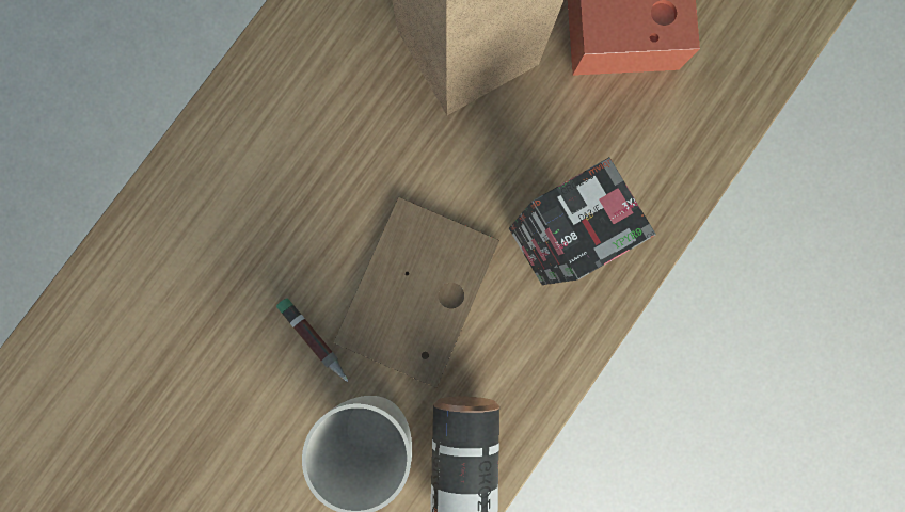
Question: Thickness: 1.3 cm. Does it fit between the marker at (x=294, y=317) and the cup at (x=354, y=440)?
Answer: yes

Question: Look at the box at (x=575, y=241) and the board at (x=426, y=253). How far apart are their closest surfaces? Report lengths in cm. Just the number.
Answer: 1.5

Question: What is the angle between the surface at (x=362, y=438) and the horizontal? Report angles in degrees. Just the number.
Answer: 0

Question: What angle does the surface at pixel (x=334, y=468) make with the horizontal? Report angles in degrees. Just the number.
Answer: 84

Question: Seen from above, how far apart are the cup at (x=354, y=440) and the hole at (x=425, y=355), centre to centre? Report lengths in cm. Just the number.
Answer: 9.1

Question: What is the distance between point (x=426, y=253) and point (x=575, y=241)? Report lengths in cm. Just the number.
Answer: 21.0

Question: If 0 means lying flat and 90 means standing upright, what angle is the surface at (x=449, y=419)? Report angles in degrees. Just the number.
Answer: 31

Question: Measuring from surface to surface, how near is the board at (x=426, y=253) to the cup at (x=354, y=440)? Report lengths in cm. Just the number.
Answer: 3.0

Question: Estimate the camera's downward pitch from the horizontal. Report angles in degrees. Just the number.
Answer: 86

